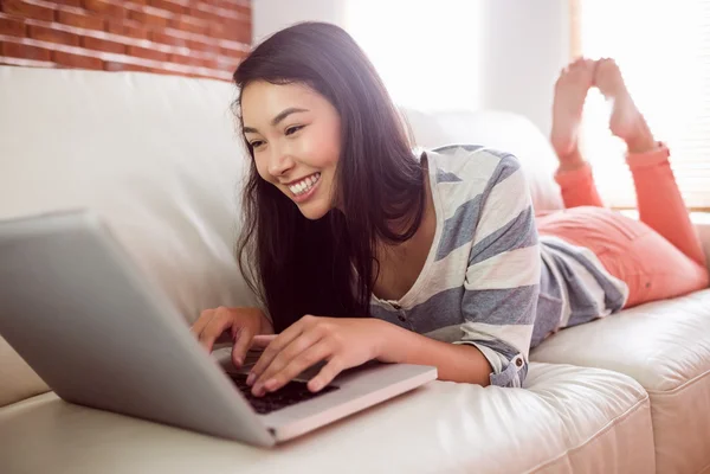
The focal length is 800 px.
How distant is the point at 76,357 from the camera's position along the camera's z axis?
2.56 feet

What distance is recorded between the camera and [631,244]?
1.79 metres

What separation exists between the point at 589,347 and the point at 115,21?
10.1ft

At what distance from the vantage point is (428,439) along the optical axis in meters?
0.75

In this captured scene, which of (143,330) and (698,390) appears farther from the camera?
(698,390)

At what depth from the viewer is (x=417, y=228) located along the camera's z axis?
1.18 m

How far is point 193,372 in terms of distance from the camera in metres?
0.63

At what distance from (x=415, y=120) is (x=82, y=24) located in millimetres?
2242

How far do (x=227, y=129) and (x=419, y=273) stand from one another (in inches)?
16.9

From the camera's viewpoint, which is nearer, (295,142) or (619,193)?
(295,142)

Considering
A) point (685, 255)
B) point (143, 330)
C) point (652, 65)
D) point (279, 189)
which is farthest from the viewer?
point (652, 65)

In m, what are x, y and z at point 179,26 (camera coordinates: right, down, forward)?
(-0.89, -1.06, 4.03)

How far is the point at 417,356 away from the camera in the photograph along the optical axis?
988 millimetres

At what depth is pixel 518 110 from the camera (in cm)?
377

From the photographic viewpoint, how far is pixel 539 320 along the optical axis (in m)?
1.42

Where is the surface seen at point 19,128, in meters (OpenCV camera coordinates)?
(-0.45, -0.14, 1.06)

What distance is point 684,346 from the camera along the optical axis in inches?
51.2

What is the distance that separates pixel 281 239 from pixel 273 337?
8.8 inches

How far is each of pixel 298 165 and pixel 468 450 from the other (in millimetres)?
470

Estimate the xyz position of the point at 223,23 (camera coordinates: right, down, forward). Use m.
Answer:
(-0.71, -1.14, 4.25)

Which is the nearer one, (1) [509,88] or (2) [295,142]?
(2) [295,142]

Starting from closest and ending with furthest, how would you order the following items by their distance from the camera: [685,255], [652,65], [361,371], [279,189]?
[361,371] < [279,189] < [685,255] < [652,65]

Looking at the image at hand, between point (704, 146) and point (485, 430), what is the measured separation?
2962 mm
